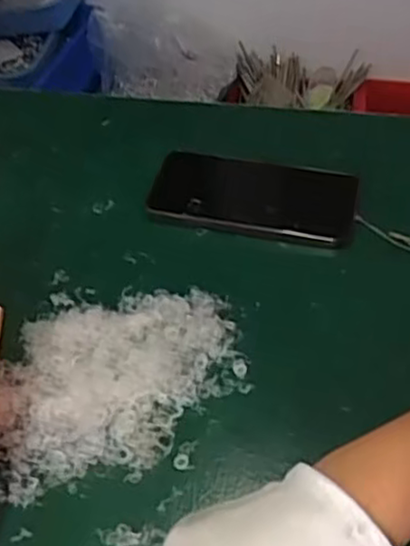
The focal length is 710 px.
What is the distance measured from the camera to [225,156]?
596 mm

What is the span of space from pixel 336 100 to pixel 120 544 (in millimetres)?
1409

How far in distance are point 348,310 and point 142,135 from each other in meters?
0.253

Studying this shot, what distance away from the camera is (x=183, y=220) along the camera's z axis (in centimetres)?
55.1

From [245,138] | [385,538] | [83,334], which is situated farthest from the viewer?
[245,138]

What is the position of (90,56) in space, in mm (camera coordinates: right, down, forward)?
(-240, -455, 1526)

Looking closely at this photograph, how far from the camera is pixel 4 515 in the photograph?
1.344 ft

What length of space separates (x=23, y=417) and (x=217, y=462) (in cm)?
12.1

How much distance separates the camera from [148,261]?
0.531 m

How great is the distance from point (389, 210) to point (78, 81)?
3.910 ft

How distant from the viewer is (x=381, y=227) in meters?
0.536

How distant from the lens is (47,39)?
1.542 metres

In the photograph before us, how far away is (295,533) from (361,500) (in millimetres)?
31

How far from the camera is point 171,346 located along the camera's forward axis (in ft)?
1.525

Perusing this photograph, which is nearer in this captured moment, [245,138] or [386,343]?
[386,343]

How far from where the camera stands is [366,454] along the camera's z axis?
11.77 inches

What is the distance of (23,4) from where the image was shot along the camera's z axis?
4.899 feet

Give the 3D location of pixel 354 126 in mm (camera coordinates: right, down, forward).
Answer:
(128, -125, 603)

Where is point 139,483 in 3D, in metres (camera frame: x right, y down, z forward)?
(-0.037, 0.123, 0.415)

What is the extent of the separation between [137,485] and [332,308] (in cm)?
18.1

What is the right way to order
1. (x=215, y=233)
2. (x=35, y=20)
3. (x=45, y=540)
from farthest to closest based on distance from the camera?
1. (x=35, y=20)
2. (x=215, y=233)
3. (x=45, y=540)

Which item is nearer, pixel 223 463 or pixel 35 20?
pixel 223 463

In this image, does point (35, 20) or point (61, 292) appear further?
point (35, 20)
